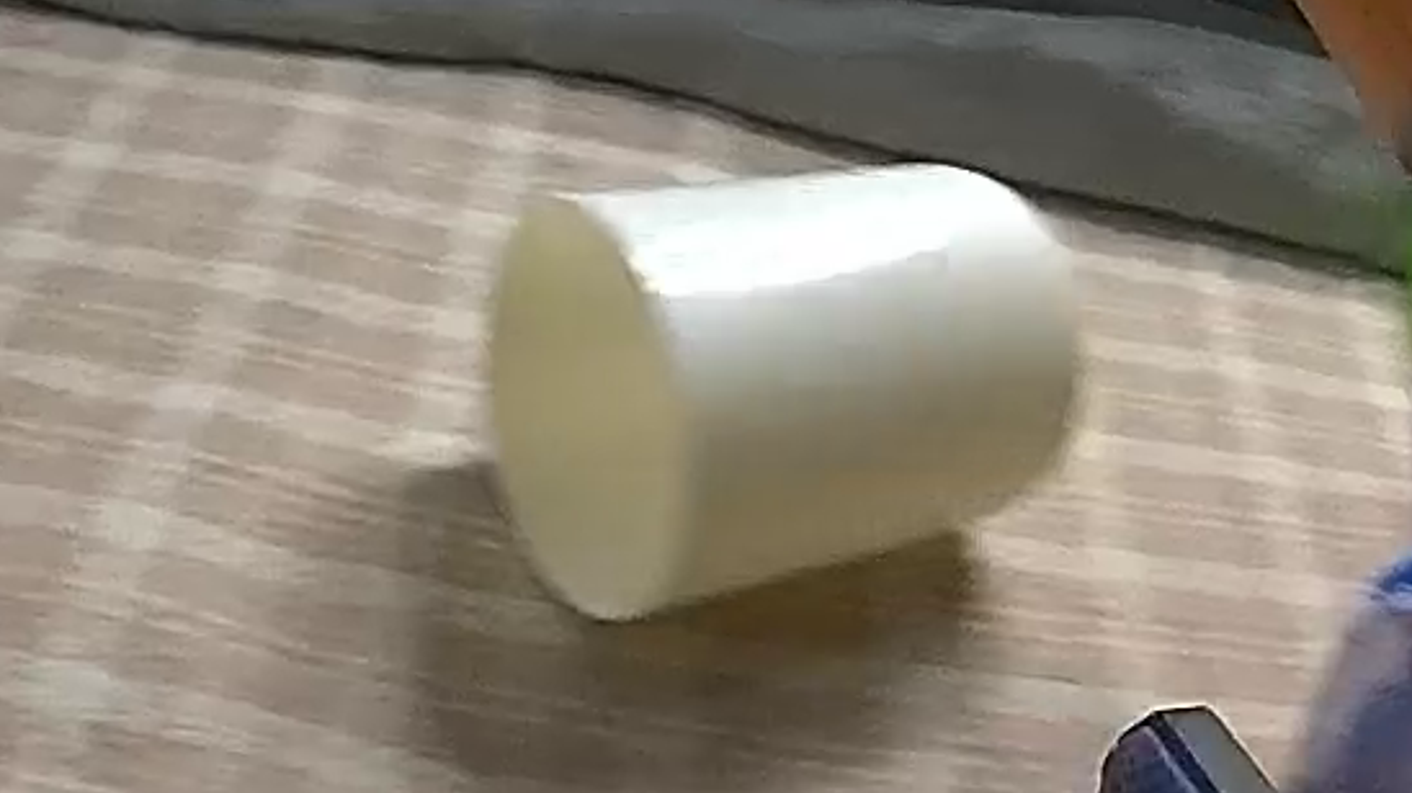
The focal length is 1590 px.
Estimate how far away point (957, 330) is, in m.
0.266
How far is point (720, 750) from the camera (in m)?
0.262
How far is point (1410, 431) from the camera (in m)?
0.368
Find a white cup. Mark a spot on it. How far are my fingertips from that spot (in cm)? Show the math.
Where the fingertips would meet: pixel (504, 701), depth ≈ 13.1 cm
White cup: pixel (743, 379), depth ≈ 24.4 cm
Forward = object depth - fingertip depth = 24.4 - 13.1 = 11.3 cm
Right of the fingertips ≈ 3.7 cm
Down from the fingertips ≈ -2.1 cm
Total distance = √(forward² + right² + down²) = √(11.3² + 3.7² + (-2.1)²) = 12.1 cm
